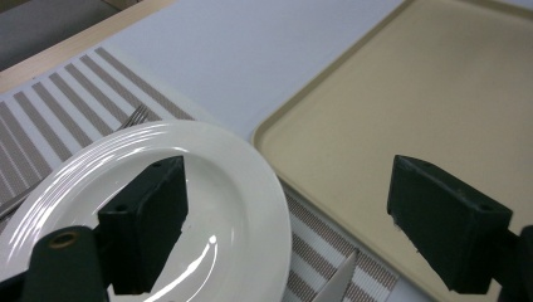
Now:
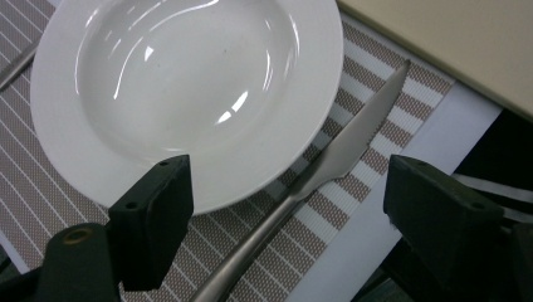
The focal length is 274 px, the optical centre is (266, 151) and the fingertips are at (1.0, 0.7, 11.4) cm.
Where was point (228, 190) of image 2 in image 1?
out of view
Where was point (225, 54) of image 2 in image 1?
[189, 228]
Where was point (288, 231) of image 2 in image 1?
out of view
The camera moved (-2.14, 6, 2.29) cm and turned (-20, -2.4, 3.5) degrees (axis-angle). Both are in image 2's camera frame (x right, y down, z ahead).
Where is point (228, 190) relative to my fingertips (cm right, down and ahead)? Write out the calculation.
In image 1: out of view, so can't triangulate
Depth by eye ≈ 15.4 cm
Right of the camera = (x - centre x) · depth / focal length = (228 - 266) · 15.4 / 274 = -2.1 cm
Down from the camera = (y - centre y) · depth / focal length = (190 - 151) · 15.4 / 274 = 2.2 cm
Offset = (right, down, depth) - fingertips = (-2.1, 2.2, 15.4) - (1.0, 0.7, 11.4) = (-3.1, 1.5, 4.0) cm
If I closed now, would that point be between the fingertips? no
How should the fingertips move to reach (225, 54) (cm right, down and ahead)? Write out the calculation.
In image 1: (189, 228)
Lens distortion: small
Corrected for the turn = (189, 228) rotated by (20, 2.4, -3.5) degrees = (206, 134)
Shift in y = 134 - 54 = 80 px
Pixels from centre = 134 - 151 = -17 px
Depth = (focal length · move down - pixels from centre · move ahead) / shift = (274 · 6 - (-17) · 2.29) / 80 = (1644 - (-38.93)) / 80 = 1682.93 / 80 = 21.0 cm
Right of the camera = (x - centre x) · depth / focal length = (225 - 266) · 21.0 / 274 = -3.1 cm
Down from the camera = (y - centre y) · depth / focal length = (54 - 151) · 21.0 / 274 = -7.4 cm
Offset = (right, down, depth) - fingertips = (-3.1, -7.4, 21.0) - (1.0, 0.7, 11.4) = (-4.1, -8.1, 9.6) cm
If I closed now, would that point be between the fingertips? no
